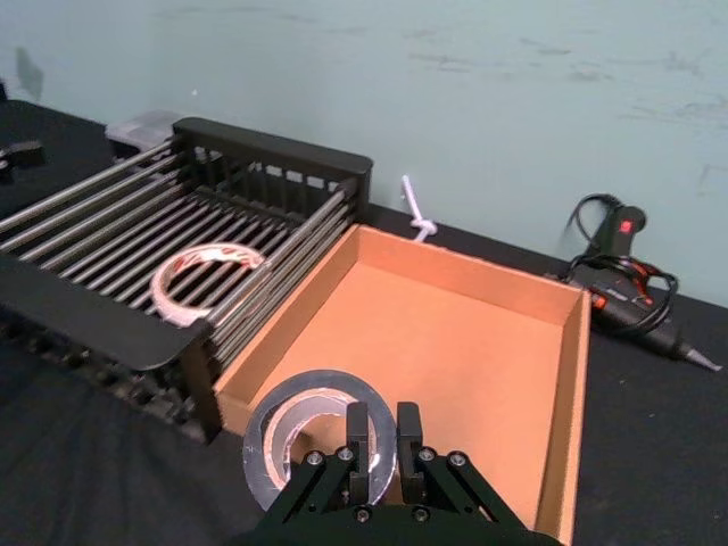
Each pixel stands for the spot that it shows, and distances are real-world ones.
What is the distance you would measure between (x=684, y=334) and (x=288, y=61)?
0.443 m

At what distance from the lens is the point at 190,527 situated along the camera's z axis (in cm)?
23.6

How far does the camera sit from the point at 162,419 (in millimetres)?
283

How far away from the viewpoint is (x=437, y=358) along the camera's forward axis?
33.2cm

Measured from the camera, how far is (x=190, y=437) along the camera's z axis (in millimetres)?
275

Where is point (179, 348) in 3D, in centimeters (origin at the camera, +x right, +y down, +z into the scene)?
(-9.1, 3.4, 21.7)

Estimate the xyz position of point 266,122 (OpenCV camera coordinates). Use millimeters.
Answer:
(-118, -186, 527)

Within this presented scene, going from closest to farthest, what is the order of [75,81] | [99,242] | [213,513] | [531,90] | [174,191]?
[213,513] → [531,90] → [99,242] → [174,191] → [75,81]

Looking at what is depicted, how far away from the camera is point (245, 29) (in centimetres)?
47.4

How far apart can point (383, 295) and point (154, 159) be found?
0.328 meters

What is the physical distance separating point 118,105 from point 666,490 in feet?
2.455

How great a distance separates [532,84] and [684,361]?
252 millimetres

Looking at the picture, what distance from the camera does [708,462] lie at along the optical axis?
0.276m

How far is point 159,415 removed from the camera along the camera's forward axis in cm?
28.2

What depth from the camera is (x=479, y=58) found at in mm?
384

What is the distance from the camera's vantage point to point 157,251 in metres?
0.397

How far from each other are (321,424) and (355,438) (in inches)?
4.88

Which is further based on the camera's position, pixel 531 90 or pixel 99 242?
pixel 99 242

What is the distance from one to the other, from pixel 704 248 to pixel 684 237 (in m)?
0.019

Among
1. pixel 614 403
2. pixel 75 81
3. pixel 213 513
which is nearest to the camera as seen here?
pixel 213 513

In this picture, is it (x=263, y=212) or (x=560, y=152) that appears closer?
(x=560, y=152)

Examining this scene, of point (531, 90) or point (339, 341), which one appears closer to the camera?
point (339, 341)

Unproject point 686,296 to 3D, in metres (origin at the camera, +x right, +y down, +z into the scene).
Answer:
(0.299, 0.016, 0.414)
